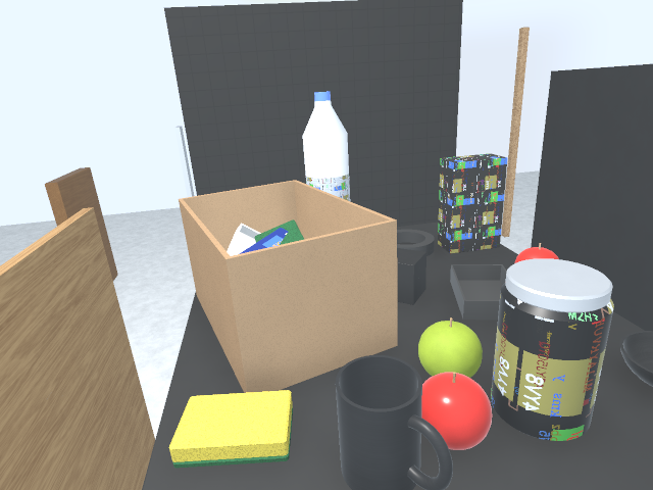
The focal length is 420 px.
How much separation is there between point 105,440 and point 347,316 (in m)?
0.613

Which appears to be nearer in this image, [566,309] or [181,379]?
[566,309]

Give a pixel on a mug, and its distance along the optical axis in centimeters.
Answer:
(387,433), 31.6 centimeters

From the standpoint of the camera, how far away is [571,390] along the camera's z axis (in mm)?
359

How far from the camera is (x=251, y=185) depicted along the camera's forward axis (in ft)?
3.150

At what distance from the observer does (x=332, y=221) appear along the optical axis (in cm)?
62.5

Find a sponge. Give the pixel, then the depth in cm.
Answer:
(234, 430), 39.0 cm

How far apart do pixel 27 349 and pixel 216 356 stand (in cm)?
27.8

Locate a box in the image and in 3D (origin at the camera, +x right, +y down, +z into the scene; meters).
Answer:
[470,202], at (0.272, -0.080, 0.787)

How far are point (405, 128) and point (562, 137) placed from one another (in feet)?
1.132

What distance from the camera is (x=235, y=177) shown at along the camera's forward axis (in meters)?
0.948

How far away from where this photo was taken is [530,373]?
367mm

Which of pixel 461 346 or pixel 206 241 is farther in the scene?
pixel 206 241

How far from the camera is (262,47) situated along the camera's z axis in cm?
86.8

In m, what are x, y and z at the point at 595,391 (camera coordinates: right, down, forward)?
(0.239, 0.130, 0.373)

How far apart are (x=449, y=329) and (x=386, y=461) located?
0.573 ft

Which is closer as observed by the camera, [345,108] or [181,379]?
[181,379]

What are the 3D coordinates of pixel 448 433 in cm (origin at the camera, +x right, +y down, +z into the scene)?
(10.4, 16.1, 35.8)

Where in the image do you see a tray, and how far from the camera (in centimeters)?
(478,288), 67.0 centimeters

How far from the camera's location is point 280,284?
437mm

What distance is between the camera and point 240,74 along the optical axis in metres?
0.878
